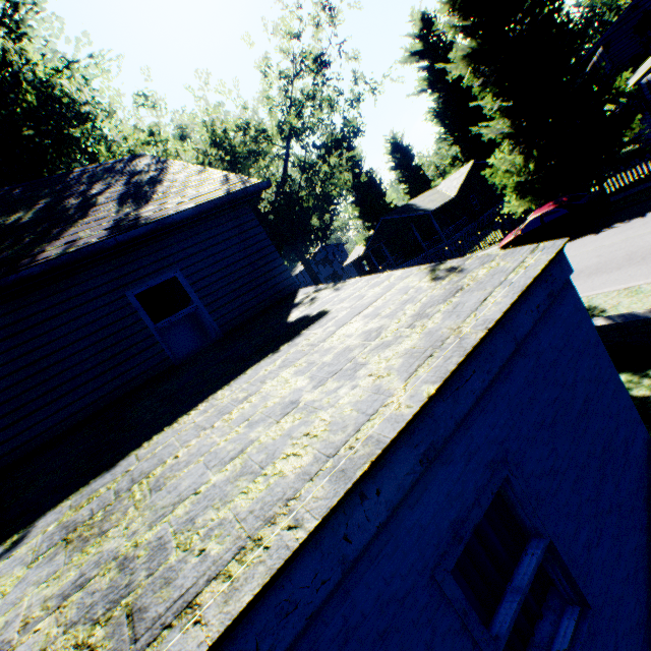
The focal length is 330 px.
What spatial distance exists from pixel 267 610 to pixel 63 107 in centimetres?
2204

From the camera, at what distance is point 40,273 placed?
4.98 metres

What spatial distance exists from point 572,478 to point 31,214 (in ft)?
34.1

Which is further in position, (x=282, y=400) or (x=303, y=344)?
(x=303, y=344)

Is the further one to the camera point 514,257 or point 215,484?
point 514,257

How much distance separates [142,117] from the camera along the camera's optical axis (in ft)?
43.7

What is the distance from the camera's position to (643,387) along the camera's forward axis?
18.2 ft

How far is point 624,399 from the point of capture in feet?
11.7

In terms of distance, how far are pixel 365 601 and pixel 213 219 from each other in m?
6.82

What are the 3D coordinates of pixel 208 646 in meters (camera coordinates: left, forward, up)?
(0.45, 1.24, -1.22)

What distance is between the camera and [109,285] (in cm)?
574

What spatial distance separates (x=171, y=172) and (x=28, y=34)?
12.7 m

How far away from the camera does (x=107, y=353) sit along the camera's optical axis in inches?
219

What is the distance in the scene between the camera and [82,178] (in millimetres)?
9375

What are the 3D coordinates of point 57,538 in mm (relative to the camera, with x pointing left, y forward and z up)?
(1983, 2408, -1577)

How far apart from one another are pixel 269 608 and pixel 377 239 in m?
38.9

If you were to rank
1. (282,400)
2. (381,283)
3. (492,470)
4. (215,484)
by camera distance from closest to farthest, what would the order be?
(215,484), (492,470), (282,400), (381,283)

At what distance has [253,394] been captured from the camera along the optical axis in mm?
3213

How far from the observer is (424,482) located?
2051 millimetres

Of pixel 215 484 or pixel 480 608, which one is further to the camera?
pixel 480 608

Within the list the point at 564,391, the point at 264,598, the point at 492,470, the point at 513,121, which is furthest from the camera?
the point at 513,121

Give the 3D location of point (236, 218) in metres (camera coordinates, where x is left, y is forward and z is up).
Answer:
(1.94, 7.10, 2.34)

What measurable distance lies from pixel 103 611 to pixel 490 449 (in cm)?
250
